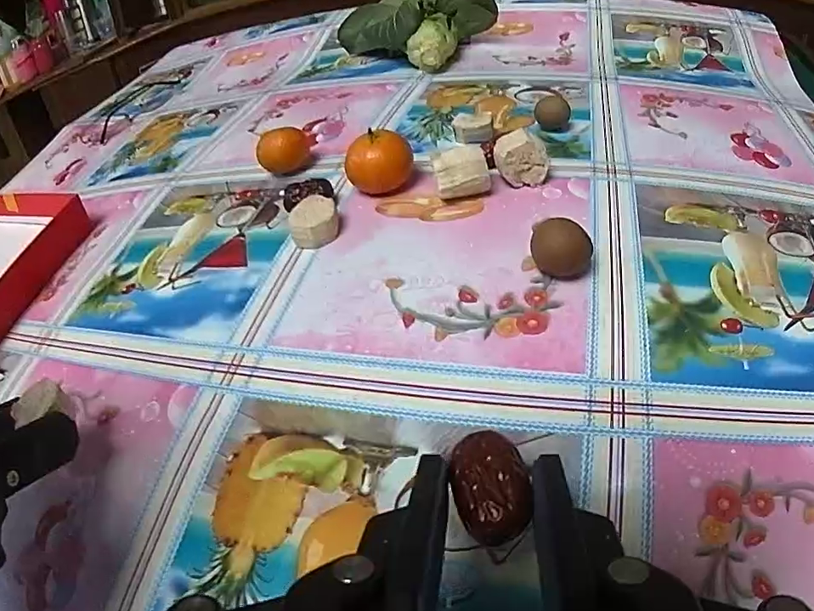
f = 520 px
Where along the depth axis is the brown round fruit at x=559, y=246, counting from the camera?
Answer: roughly 0.198 meters
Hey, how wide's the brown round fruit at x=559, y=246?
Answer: roughly 0.024 meters
